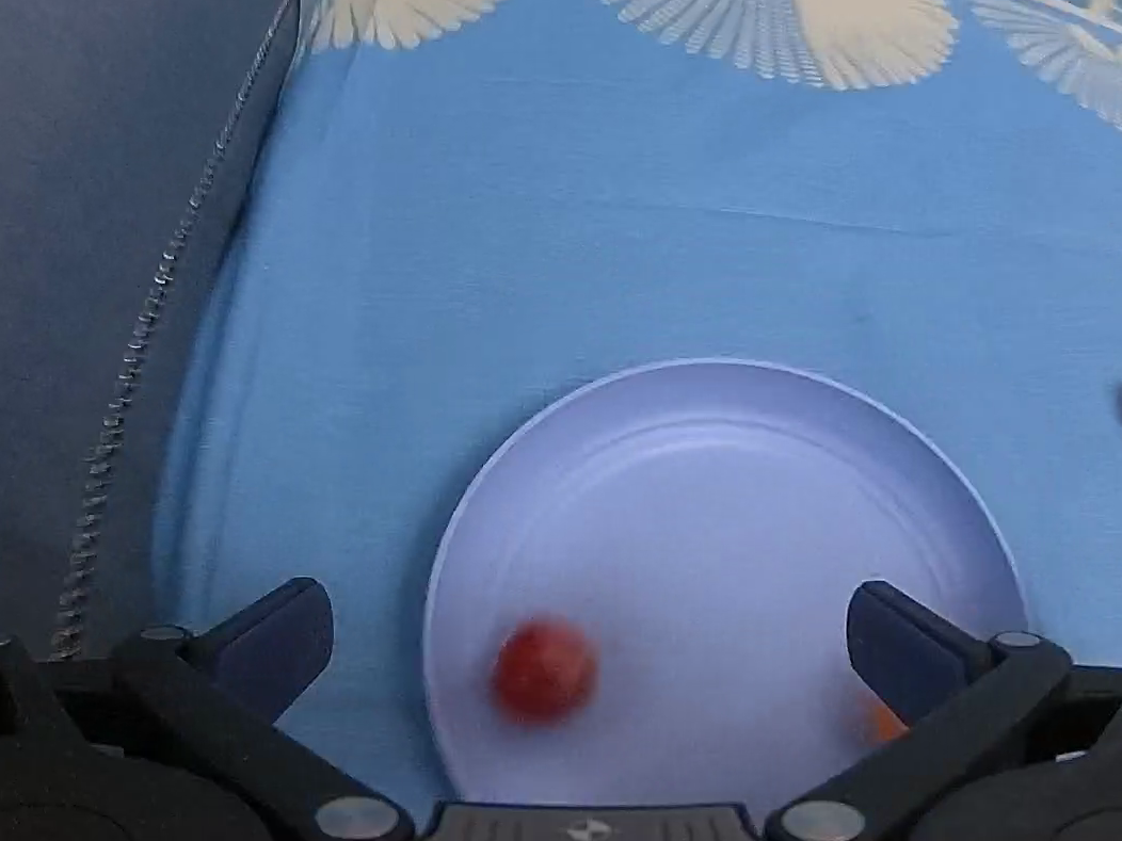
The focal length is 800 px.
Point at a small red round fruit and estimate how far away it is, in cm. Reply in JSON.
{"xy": [545, 670], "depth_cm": 21.7}
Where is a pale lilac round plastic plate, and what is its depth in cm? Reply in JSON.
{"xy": [726, 431], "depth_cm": 28.1}
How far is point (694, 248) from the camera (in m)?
0.347
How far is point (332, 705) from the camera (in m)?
0.221
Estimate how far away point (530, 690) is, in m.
0.216
